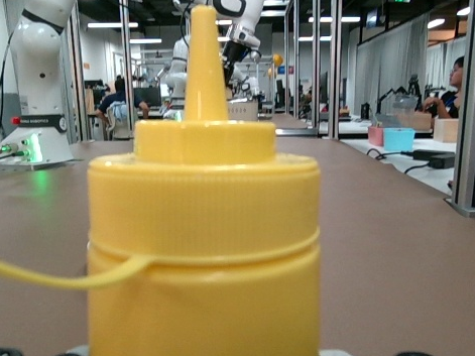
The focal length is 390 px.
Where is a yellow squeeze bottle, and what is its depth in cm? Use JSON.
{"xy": [205, 338], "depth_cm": 8.0}
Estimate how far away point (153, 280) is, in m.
0.079
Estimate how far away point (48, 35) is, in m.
1.084
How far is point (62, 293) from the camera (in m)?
0.370
